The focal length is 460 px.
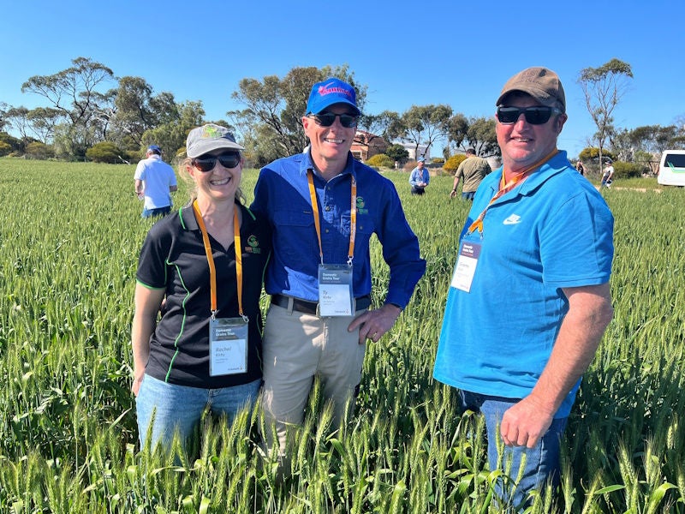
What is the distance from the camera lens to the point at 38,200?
10984 mm

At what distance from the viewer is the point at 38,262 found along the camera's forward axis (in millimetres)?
4777

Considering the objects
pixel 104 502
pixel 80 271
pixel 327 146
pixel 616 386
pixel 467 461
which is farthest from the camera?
pixel 80 271

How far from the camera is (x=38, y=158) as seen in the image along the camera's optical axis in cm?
6122

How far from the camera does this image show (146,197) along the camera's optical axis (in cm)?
775

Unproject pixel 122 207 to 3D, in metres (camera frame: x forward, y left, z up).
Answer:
(10.40, 4.96, 1.11)

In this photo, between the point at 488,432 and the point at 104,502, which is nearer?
the point at 104,502

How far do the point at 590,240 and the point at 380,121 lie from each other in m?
71.3

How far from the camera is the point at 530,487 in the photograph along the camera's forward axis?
5.43ft

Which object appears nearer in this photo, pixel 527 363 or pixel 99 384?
pixel 527 363

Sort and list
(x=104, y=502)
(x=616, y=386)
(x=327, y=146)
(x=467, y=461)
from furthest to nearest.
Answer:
(x=616, y=386), (x=327, y=146), (x=467, y=461), (x=104, y=502)

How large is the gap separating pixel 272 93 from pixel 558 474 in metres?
49.5

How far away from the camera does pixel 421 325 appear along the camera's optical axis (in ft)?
10.5

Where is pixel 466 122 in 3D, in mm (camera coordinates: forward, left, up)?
(66125, -17711, 19182)

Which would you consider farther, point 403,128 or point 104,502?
point 403,128

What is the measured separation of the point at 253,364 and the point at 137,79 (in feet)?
262

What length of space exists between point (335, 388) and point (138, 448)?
104 cm

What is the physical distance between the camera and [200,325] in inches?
75.7

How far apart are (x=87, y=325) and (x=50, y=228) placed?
444 cm

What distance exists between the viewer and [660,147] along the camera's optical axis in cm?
5406

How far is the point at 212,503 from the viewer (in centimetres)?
132

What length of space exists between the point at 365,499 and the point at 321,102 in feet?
5.19

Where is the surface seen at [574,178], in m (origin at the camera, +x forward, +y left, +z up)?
(1.52, -0.77, 0.26)
